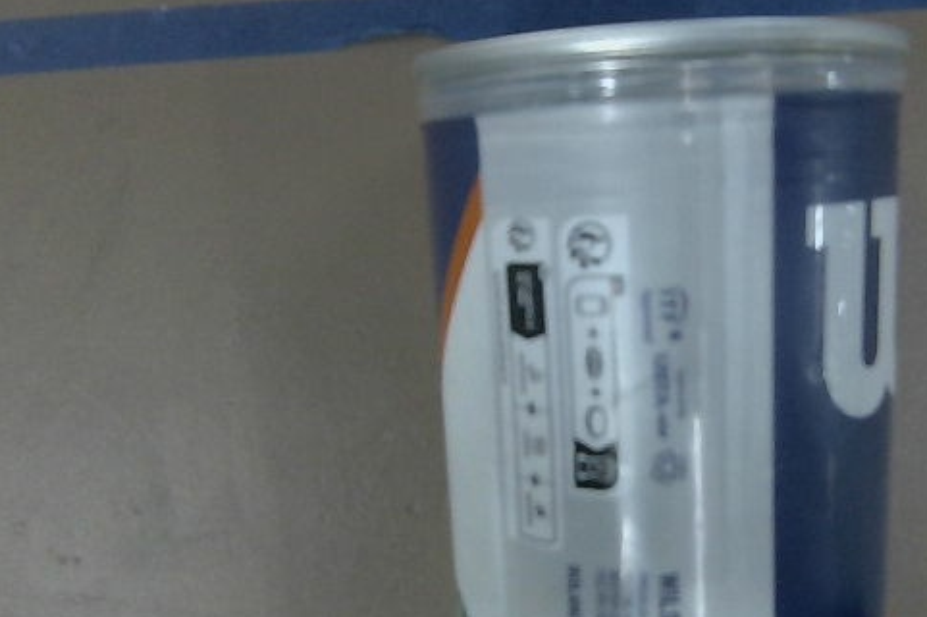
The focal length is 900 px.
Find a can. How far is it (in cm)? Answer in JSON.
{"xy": [665, 207], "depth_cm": 11.1}
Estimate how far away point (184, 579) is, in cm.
18.8
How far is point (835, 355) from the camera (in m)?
0.119
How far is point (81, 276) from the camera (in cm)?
17.5
